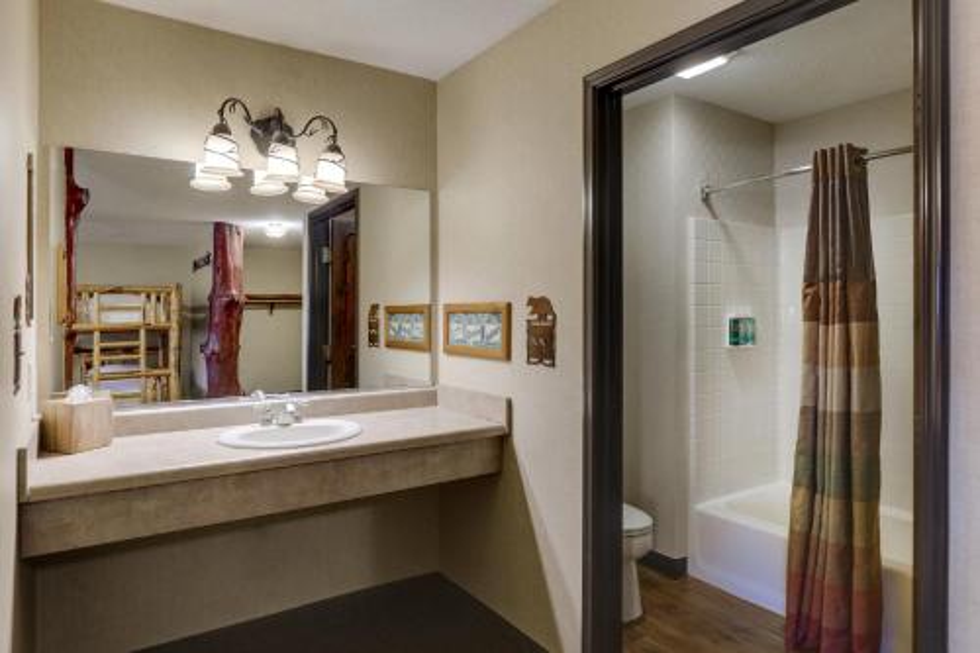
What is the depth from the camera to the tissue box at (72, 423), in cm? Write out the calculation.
Edges: (40, 423), (113, 423)
Actual span across the view ≈ 22.8 cm
Span in pixels = 113 - 40 = 73 px
Focal length ≈ 590 px
Depth = focal length · actual span / span in pixels = 590 · 22.8 / 73 = 184.3 cm
